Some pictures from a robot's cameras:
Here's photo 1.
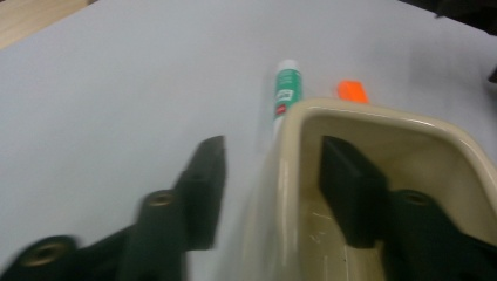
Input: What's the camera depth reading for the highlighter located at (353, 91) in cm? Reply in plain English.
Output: The image puts the highlighter located at (353, 91) at a depth of 24.7cm.
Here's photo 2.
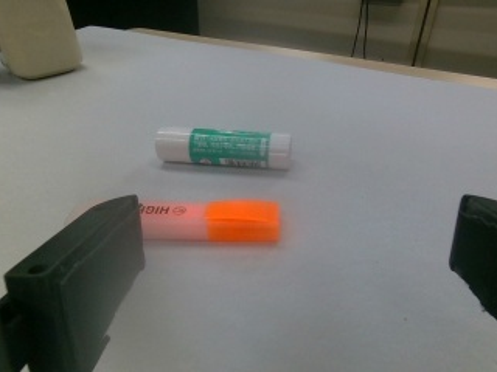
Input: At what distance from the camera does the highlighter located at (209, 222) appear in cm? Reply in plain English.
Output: In this image, the depth of the highlighter located at (209, 222) is roughly 18.4cm.
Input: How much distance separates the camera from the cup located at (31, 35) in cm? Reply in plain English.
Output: From the look of it, the cup located at (31, 35) is 38.2cm from the camera.
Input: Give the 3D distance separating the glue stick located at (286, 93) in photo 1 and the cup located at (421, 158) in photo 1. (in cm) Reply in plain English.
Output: The cup located at (421, 158) in photo 1 lies at a distance from the glue stick located at (286, 93) in photo 1 of about 13.8cm.
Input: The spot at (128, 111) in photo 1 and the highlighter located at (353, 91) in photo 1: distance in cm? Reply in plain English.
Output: As the crow flies, the spot at (128, 111) in photo 1 to the highlighter located at (353, 91) in photo 1 is 20.7cm.
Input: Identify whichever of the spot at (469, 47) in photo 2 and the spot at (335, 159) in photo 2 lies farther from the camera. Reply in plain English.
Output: Of the spot at (469, 47) in photo 2 and the spot at (335, 159) in photo 2, the more remote from the camera is the spot at (469, 47) in photo 2.
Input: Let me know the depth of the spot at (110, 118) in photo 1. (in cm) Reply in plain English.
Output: Along the camera's viewing axis, the spot at (110, 118) in photo 1 is 20.7cm out.
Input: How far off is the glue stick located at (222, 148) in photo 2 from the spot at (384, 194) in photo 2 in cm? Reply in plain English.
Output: From the spot at (384, 194) in photo 2 to the glue stick located at (222, 148) in photo 2 it is 11.2cm.
